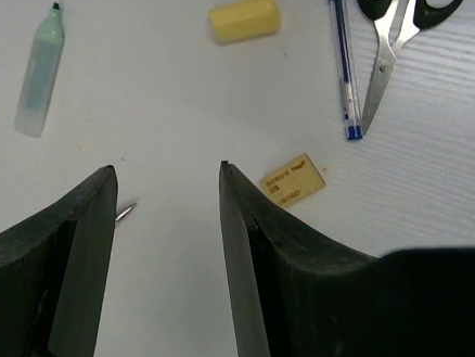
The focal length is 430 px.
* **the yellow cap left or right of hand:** Right.
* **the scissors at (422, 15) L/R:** Right.
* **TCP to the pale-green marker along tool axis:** 17 centimeters.
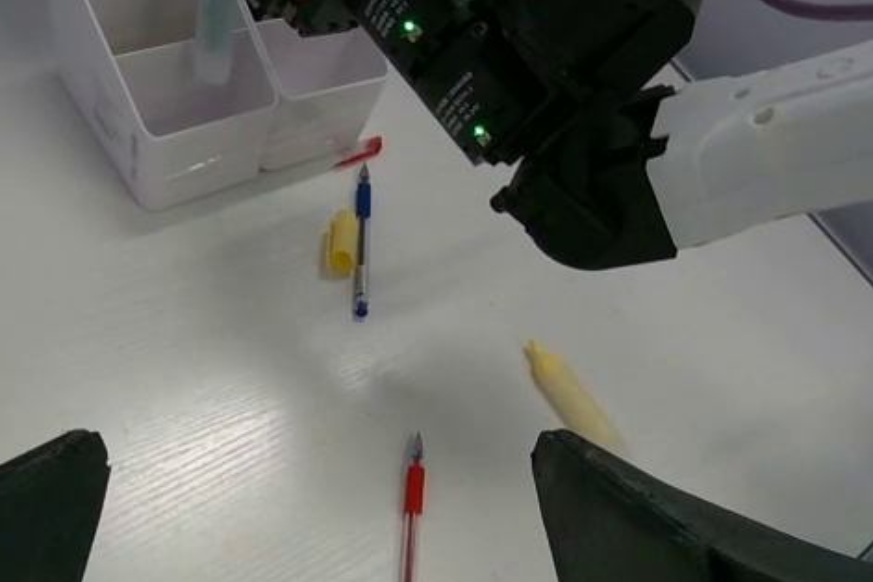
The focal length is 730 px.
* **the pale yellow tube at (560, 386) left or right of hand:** Right.
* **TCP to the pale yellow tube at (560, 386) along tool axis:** 22 centimeters.
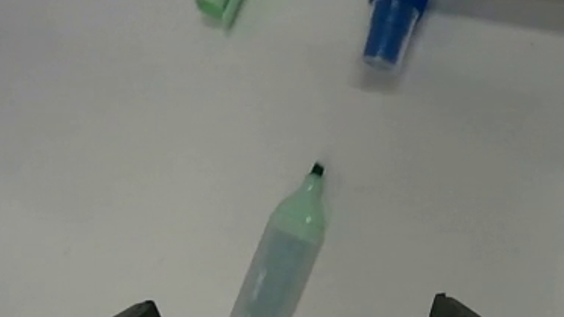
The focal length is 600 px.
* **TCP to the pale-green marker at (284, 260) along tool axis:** 6 centimeters.
